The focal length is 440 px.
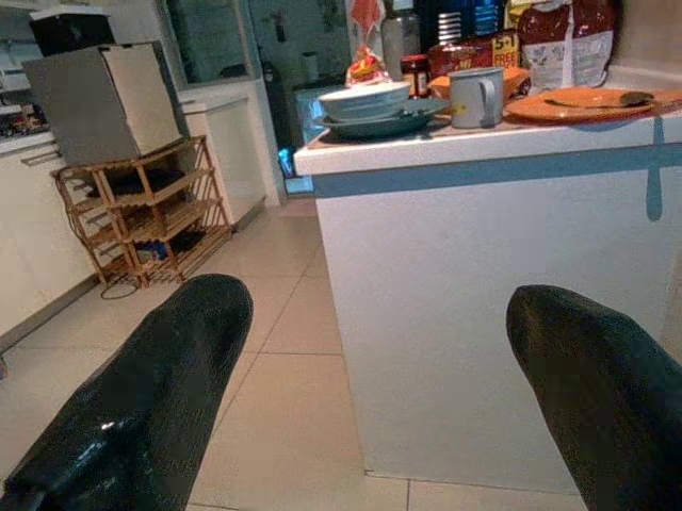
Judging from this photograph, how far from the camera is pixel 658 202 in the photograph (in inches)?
23.52

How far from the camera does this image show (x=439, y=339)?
780mm

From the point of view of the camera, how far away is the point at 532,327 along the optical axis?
0.093 m

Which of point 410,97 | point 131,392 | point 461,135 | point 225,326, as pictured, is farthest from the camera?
point 410,97

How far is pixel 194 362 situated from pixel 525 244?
66.3cm

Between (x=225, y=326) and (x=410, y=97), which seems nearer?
(x=225, y=326)

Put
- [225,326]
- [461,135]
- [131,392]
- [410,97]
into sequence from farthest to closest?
[410,97] > [461,135] > [225,326] > [131,392]

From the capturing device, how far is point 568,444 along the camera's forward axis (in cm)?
8.1

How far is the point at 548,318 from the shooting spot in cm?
8.7

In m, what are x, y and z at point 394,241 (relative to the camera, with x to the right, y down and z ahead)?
(0.076, -0.025, 0.704)

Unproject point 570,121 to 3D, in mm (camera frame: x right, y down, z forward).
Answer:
(296, -179, 574)

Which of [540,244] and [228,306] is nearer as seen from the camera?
[228,306]

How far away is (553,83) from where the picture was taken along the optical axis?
2.751 feet

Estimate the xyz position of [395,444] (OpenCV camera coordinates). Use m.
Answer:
(0.105, 0.410, 0.945)

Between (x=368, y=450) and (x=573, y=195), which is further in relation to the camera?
(x=368, y=450)

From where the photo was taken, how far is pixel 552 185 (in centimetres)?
61.4

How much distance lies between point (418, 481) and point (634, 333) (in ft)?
3.365

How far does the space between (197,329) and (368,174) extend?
0.602 metres

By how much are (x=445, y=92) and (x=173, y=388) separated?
2.543 feet

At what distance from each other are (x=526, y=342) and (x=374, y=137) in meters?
0.604

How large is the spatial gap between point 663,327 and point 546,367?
0.755 m

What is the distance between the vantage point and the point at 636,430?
0.061m

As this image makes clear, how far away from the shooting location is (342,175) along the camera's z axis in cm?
66.7
